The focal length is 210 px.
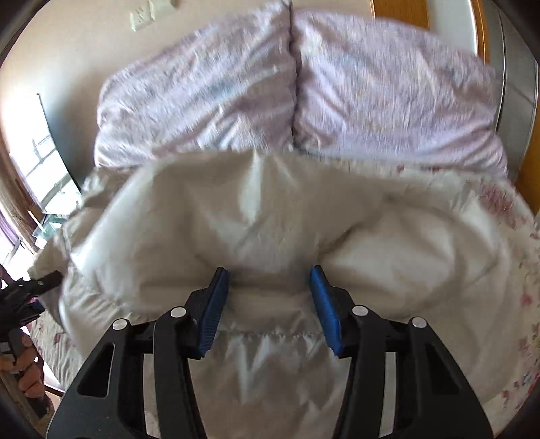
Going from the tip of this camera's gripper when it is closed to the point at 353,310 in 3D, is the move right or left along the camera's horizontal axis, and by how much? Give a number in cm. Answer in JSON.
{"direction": "right", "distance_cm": 3.3}

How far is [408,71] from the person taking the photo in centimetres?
24.2

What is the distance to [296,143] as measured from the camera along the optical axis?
1.245ft

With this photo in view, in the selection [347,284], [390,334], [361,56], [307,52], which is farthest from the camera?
[307,52]

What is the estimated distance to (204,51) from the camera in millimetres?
313

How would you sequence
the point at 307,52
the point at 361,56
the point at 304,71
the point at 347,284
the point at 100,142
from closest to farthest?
the point at 347,284
the point at 361,56
the point at 307,52
the point at 304,71
the point at 100,142

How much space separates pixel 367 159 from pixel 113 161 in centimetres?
61.9

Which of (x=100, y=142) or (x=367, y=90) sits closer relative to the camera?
(x=367, y=90)

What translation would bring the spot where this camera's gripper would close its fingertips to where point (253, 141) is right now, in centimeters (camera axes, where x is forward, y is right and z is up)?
(23.1, -3.0, 17.9)

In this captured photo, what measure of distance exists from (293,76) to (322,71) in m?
0.059

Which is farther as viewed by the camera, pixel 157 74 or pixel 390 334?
pixel 157 74

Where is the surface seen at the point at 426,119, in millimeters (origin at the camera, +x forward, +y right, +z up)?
(271, 294, 189)

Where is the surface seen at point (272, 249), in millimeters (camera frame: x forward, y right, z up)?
(109, 1, -16)

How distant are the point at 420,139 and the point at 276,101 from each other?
0.287 meters

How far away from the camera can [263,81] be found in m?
0.324

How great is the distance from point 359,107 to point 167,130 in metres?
0.399

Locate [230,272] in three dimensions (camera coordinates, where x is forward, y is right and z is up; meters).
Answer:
(0.110, -0.022, -0.029)

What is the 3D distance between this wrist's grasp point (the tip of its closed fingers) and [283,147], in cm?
29.5

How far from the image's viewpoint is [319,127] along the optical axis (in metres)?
0.355

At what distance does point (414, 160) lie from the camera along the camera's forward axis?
31.1 centimetres

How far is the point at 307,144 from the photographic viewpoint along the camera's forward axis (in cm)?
37.2

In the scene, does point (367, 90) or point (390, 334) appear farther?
point (367, 90)

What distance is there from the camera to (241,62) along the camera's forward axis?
311mm

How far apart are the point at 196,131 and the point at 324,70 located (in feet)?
0.916

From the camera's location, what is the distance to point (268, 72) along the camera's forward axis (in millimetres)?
320

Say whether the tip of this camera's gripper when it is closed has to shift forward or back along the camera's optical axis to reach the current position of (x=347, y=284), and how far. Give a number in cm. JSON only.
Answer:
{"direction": "back", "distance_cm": 2.6}

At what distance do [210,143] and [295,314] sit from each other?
373 millimetres
